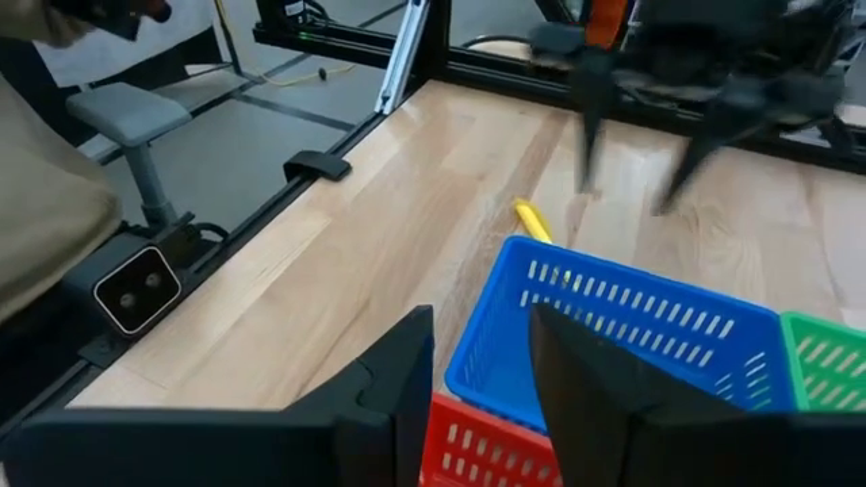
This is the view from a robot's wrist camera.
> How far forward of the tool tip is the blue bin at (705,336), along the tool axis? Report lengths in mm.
121
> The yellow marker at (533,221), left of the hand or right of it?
right
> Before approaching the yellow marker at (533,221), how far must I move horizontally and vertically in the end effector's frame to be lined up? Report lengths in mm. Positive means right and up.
68, -50
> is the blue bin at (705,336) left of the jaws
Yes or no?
no
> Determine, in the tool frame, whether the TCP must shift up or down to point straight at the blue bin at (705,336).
down
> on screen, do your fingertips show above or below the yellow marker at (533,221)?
below
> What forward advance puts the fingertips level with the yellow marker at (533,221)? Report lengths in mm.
242
